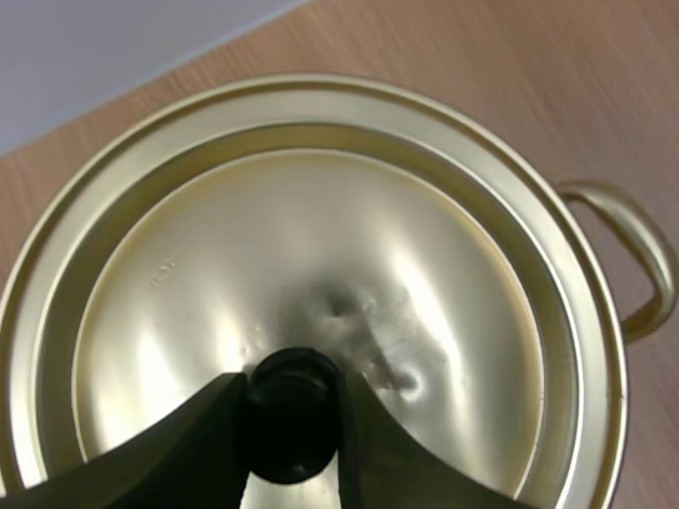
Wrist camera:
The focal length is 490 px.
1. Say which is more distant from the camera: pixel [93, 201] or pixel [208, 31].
Pixel [208, 31]
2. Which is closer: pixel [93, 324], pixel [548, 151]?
Pixel [93, 324]
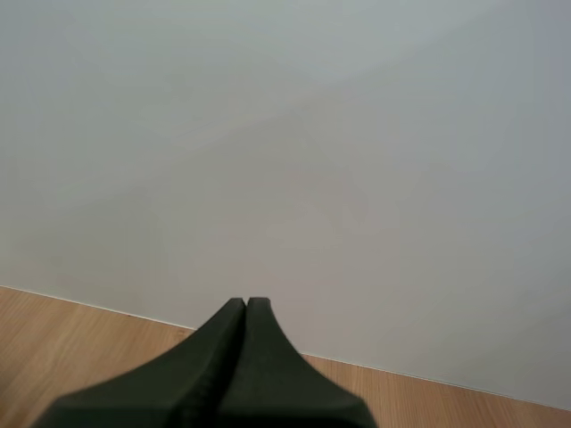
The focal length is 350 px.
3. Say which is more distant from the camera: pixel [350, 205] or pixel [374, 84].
Pixel [350, 205]
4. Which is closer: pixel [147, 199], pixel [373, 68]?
Pixel [373, 68]
